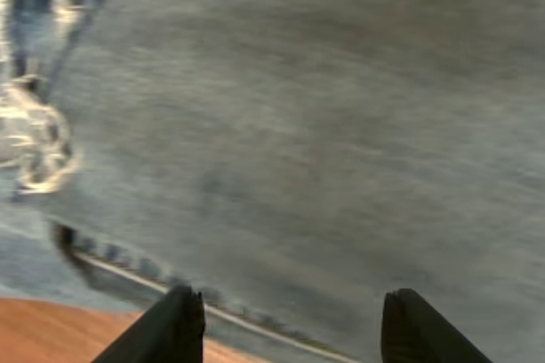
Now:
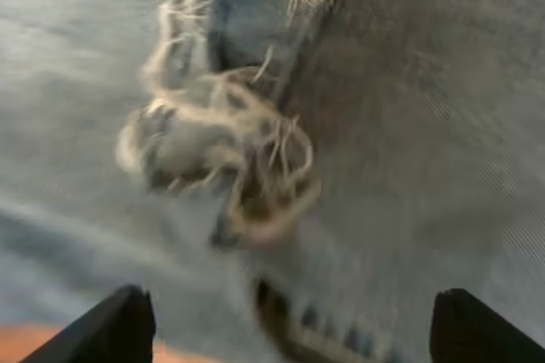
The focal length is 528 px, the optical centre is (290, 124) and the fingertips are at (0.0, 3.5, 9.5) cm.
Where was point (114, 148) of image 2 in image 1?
out of view
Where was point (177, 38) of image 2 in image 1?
out of view
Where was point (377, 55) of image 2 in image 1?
[113, 55]
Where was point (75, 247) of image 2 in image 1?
out of view
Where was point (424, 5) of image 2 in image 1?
[148, 14]
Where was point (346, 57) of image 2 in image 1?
[93, 59]
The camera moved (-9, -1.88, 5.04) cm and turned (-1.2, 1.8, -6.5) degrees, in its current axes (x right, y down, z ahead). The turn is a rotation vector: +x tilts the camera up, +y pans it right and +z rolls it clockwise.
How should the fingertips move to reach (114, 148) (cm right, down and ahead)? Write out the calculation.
Match in image 1: out of view, so can't triangulate
Estimated depth ~ 18.1 cm
Right of the camera = (x - centre x) * depth / focal length = (114 - 290) * 18.1 / 528 = -6.0 cm
Down from the camera = (y - centre y) * depth / focal length = (148 - 124) * 18.1 / 528 = 0.8 cm
Offset = (right, down, depth) - fingertips = (-6.0, 0.8, 18.1) - (0.0, 3.5, 9.5) = (-6.0, -2.7, 8.6) cm
Between the fingers? no
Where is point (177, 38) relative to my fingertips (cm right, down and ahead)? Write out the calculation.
Match in image 1: out of view, so can't triangulate
Estimated depth ~ 17.0 cm
Right of the camera = (x - centre x) * depth / focal length = (177 - 290) * 17.0 / 528 = -3.6 cm
Down from the camera = (y - centre y) * depth / focal length = (38 - 124) * 17.0 / 528 = -2.8 cm
Offset = (right, down, depth) - fingertips = (-3.6, -2.8, 17.0) - (0.0, 3.5, 9.5) = (-3.6, -6.3, 7.5) cm
Between the fingers? no
